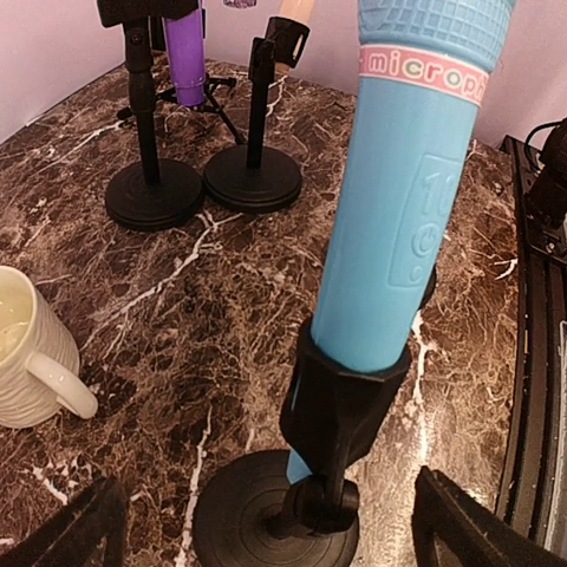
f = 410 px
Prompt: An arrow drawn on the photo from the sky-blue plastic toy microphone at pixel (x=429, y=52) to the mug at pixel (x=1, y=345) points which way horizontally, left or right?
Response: left

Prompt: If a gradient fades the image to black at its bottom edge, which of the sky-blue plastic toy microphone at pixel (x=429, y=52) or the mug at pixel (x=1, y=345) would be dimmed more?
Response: the mug

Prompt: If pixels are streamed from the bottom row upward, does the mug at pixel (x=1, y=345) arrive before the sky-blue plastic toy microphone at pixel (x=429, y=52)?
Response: yes

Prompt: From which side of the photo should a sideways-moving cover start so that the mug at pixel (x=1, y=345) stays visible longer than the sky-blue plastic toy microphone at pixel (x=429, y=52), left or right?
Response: right

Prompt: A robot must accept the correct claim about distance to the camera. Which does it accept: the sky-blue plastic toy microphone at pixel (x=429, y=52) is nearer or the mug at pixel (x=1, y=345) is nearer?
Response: the sky-blue plastic toy microphone is nearer

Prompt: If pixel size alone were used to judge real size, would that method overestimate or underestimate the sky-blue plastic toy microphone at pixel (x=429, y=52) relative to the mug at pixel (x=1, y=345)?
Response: overestimate

